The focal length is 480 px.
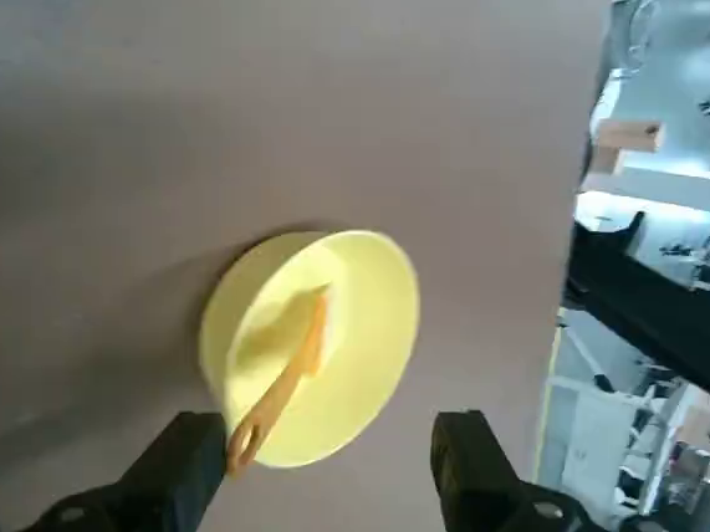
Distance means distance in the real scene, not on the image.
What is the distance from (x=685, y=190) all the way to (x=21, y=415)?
2.01m

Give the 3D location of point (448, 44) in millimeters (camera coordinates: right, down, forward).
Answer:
(57, -136, 294)

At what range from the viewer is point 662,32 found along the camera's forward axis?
2455 mm

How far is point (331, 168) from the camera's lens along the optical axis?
0.836ft

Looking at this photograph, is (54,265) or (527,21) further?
(527,21)

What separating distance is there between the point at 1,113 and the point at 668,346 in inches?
37.57

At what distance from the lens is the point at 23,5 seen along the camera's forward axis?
0.15 meters

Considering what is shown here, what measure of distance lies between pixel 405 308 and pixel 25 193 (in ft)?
0.59

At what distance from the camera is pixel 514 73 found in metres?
0.35

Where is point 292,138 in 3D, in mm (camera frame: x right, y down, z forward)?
(-30, -61, 233)

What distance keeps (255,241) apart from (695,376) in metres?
0.88

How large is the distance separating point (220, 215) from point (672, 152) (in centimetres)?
371.7

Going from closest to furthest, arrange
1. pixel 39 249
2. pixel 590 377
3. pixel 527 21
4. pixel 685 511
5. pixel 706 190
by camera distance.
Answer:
pixel 39 249 < pixel 527 21 < pixel 706 190 < pixel 685 511 < pixel 590 377

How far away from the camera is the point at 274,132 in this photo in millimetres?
225

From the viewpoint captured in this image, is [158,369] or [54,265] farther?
[158,369]

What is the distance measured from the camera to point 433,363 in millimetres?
384

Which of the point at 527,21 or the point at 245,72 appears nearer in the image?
the point at 245,72

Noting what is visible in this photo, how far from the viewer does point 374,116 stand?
267 mm

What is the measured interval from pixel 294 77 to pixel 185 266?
10.0cm

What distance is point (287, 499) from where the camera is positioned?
0.991 ft

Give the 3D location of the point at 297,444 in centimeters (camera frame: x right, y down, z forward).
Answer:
(-2.9, 9.0, 24.1)

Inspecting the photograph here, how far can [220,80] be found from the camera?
20.0 cm

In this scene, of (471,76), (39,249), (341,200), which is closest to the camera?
(39,249)
